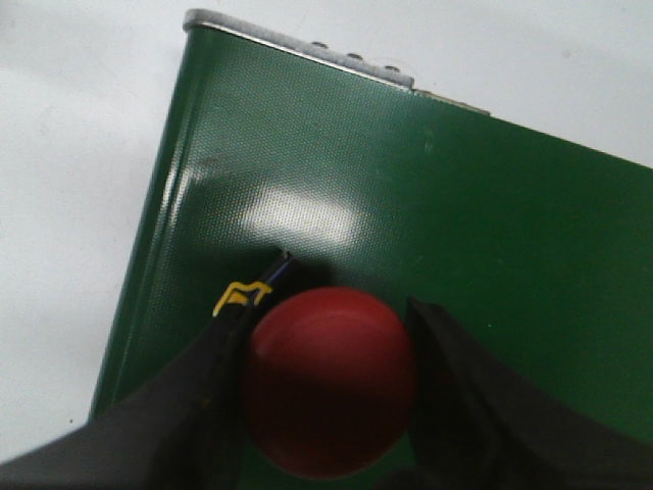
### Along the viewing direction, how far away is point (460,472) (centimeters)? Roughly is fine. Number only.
8

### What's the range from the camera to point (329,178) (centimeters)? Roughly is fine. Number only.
18

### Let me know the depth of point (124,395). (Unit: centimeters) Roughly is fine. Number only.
17

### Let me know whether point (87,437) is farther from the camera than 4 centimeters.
Yes

